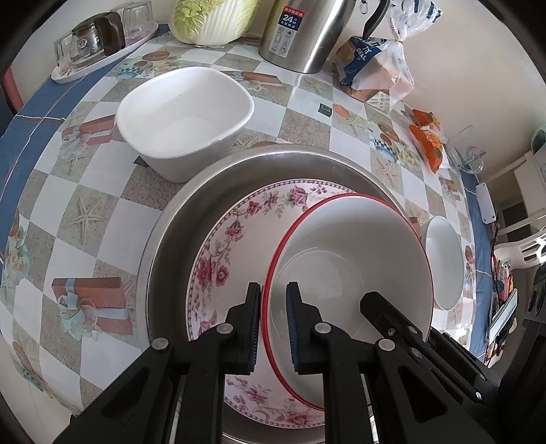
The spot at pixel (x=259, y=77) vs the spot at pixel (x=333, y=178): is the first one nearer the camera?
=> no
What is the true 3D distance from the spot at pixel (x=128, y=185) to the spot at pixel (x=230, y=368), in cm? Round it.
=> A straight line from the spot at pixel (x=128, y=185) to the spot at pixel (x=230, y=368) would be 18 cm long.
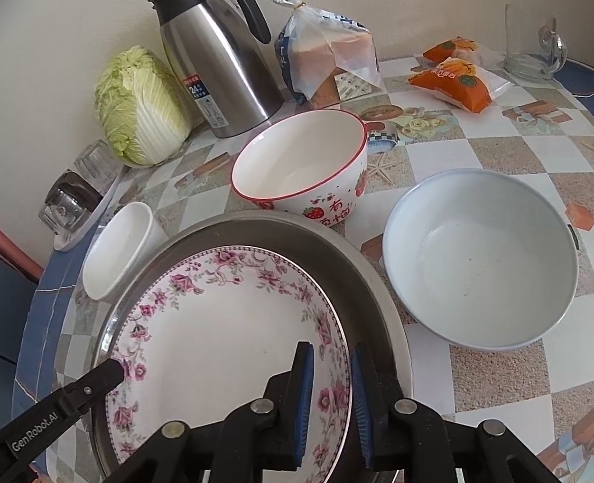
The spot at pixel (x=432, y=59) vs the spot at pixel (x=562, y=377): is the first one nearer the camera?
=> no
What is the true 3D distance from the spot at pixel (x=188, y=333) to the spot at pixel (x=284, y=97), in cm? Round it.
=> A straight line from the spot at pixel (x=188, y=333) to the spot at pixel (x=284, y=97) would be 39 cm long.
